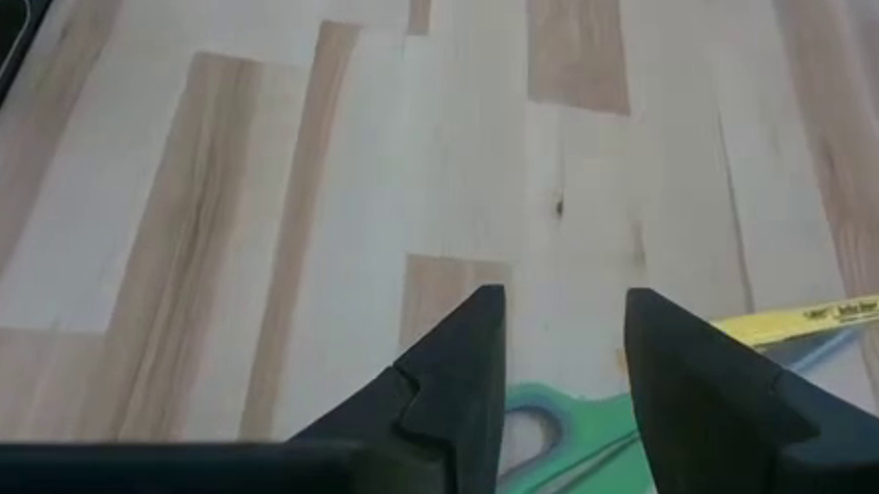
To be level with the yellow pen at (822, 316), the gripper must still advance 120 millimeters.
The yellow pen at (822, 316) lies to the gripper's right.
From the wrist cam's viewpoint, getting the tool on the green-handled scissors at (554, 459) means going down.
Moving straight along its axis, the tool tip reaches the level of the green-handled scissors at (554, 459) after 61 millimeters.
Going by the hand-eye camera, the hand must shift toward the yellow pen at (822, 316) down.
